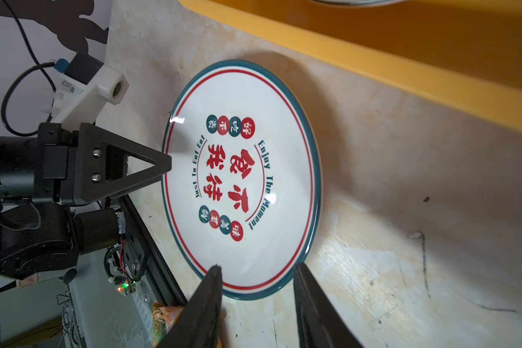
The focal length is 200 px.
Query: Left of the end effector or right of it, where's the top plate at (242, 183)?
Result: left
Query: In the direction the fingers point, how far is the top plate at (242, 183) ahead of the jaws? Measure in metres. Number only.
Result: 0.100
